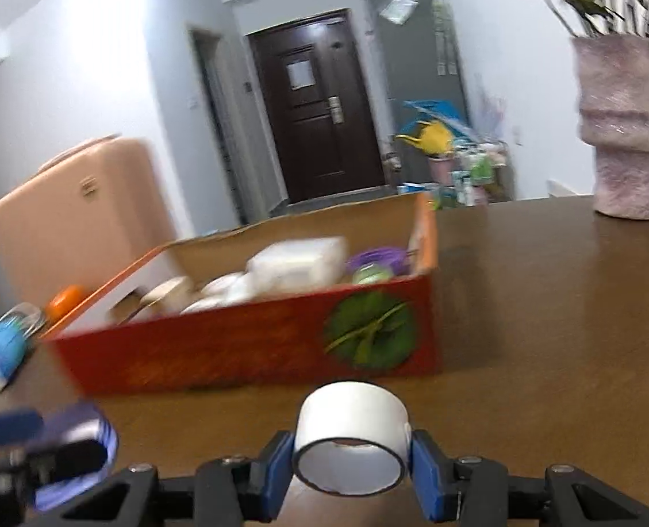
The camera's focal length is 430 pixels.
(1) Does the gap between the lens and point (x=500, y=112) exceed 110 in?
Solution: Nope.
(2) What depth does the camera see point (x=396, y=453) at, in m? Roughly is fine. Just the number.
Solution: 0.11
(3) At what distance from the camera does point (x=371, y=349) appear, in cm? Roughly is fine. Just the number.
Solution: 25
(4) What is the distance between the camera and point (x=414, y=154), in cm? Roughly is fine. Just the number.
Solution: 290
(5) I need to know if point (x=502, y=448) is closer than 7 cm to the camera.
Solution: Nope.
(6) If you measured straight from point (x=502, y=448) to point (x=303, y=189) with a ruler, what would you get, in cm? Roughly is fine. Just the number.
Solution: 472
